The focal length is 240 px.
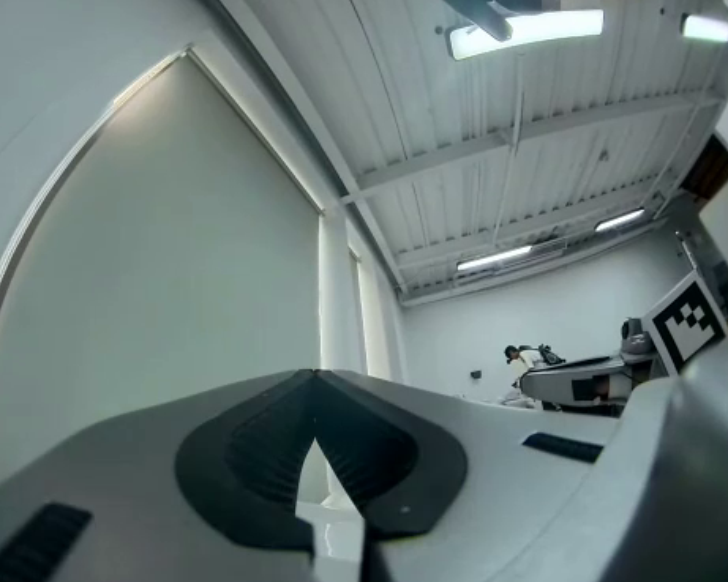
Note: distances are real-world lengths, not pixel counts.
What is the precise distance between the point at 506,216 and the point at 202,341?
375.3 centimetres

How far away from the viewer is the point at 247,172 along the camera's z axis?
1.046 meters

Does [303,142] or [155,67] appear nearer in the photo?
[155,67]

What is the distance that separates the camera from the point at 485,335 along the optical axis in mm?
4408

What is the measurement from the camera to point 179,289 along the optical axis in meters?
0.605

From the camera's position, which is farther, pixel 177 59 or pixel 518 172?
pixel 518 172

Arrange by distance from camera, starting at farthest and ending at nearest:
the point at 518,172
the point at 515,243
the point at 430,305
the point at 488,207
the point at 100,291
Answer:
the point at 430,305, the point at 515,243, the point at 488,207, the point at 518,172, the point at 100,291

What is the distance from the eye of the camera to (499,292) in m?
4.520

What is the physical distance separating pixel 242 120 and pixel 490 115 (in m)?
1.972

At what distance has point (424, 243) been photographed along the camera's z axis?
3.504 m

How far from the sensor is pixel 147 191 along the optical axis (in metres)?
0.504

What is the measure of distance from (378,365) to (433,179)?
1.999 m

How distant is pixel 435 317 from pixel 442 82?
4.067m

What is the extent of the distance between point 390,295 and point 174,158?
3.543 meters

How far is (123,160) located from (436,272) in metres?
4.498

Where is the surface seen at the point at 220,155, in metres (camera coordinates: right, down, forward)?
(-0.652, -0.619, 0.853)

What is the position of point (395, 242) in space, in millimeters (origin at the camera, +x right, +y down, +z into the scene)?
(457, -684, 3346)

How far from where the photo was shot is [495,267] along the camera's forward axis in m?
4.306

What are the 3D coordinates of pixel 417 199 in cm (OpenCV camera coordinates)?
(62.7, -101.0, 255.8)

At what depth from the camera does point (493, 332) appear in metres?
4.382

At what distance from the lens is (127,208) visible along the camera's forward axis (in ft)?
1.438

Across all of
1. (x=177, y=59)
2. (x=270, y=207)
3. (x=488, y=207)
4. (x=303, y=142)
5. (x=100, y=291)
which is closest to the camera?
(x=100, y=291)

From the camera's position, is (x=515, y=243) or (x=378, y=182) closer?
(x=378, y=182)
